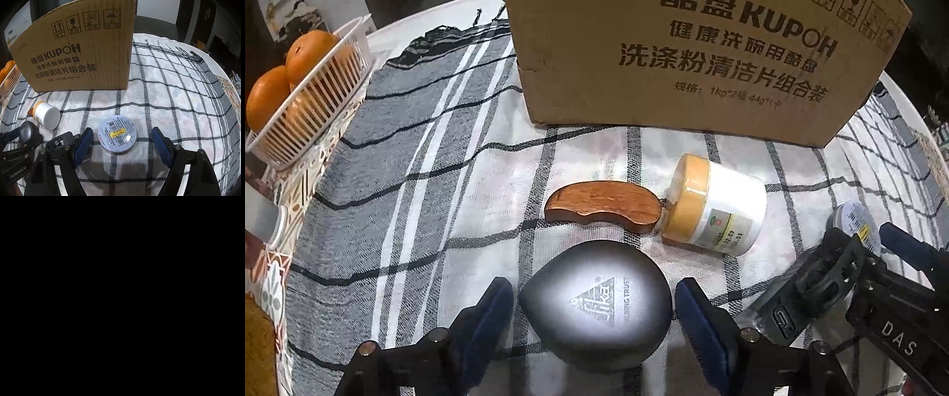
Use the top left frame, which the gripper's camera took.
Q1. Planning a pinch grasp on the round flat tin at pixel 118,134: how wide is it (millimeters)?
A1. 47 mm

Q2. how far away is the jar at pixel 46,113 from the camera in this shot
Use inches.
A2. 4.0 in

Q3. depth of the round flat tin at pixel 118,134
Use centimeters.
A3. 10.8 cm

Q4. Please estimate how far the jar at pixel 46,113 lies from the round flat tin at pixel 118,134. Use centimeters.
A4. 10.6 cm

